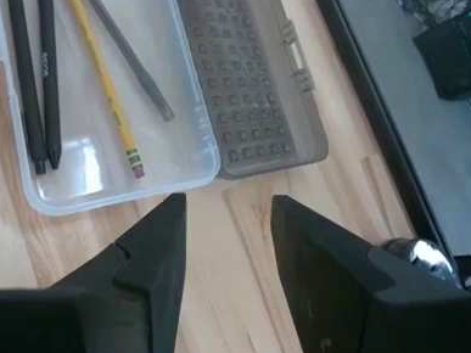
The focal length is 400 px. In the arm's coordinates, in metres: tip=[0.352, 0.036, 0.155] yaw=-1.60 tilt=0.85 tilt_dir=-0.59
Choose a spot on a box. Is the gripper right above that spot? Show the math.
Box: pixel (101, 78)
Going straight down, the gripper lands at: (68, 246)
Offset right in the picture ≈ 0.011 m
Offset up in the picture ≈ 0.120 m
Picture right, in the arm's axes = (cos(yaw), sin(yaw)) = (cos(-1.60), sin(-1.60)) = (-0.029, -1.000)
Picture up, in the arm's axes = (-sin(yaw), cos(yaw)) = (1.000, -0.029)
Move = offset right · picture right + offset up · picture up = 0.011 · (-0.029, -1.000) + 0.120 · (1.000, -0.029) = (0.120, -0.014) m
Goal = tip + move = (0.352, 0.036) + (0.120, -0.014) = (0.472, 0.022) m
Distance to move = √(0.120² + (-0.014)²) = 0.121 m
Lined up (within 0.02 m)? 0.121 ≥ 0.02, so no
